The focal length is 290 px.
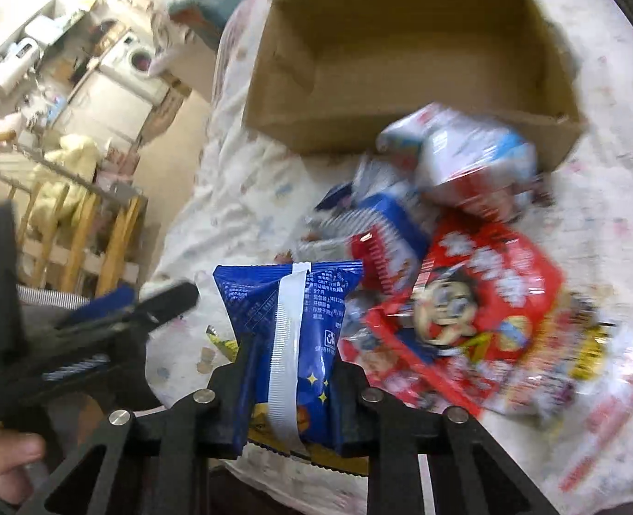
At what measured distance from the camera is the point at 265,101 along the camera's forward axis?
0.835ft

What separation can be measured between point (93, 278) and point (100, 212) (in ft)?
1.47

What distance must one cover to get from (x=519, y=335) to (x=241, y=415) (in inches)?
6.71

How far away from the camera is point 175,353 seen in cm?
27.4

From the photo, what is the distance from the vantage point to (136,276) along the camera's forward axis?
132.6cm

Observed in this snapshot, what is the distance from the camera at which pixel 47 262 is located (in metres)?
1.14

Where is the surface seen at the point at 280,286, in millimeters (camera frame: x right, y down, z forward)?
(-13, 11, 107)

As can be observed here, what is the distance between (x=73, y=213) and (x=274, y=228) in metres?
2.00

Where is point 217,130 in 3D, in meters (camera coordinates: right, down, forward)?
(-0.157, -0.212, 0.416)

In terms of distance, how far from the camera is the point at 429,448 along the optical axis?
0.204 feet

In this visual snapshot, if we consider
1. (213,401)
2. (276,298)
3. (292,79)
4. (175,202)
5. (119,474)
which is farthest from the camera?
(175,202)

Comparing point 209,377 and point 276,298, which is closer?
point 276,298

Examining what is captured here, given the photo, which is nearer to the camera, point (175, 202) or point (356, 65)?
point (356, 65)

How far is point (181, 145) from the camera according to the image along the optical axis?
1578mm

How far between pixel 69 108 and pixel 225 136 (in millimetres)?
2335

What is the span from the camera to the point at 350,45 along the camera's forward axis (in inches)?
11.58

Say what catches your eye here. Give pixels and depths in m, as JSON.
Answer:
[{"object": "blue packet", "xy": [294, 319], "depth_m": 0.097}, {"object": "empty box", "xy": [415, 51], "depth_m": 0.254}]

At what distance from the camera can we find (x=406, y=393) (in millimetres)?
170
